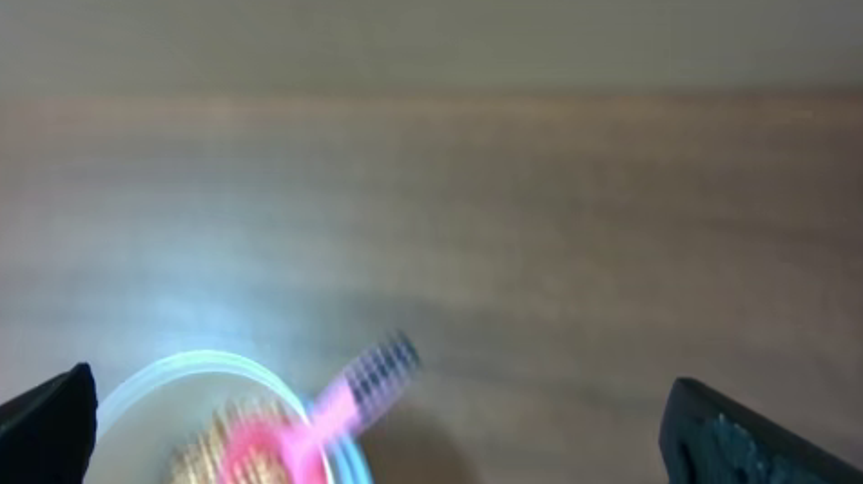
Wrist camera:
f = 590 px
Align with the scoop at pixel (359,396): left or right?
Left
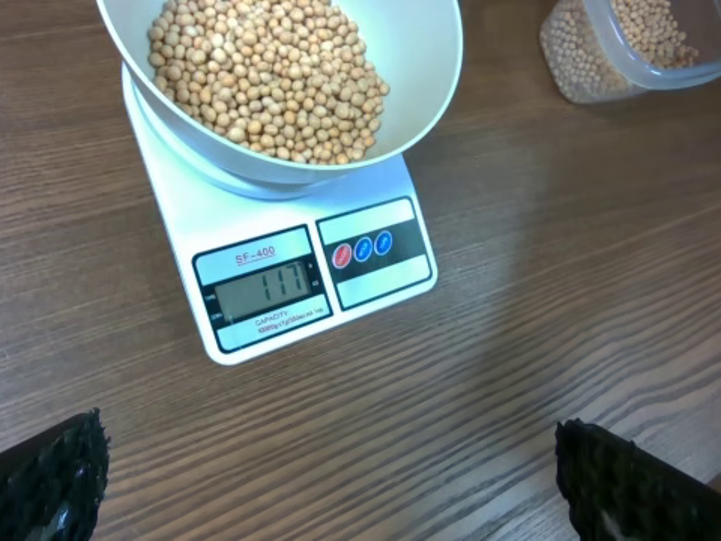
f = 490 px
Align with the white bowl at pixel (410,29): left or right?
Right
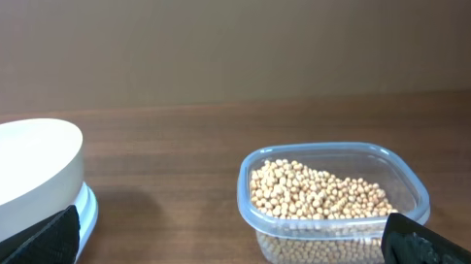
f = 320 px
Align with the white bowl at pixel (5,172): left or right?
Left
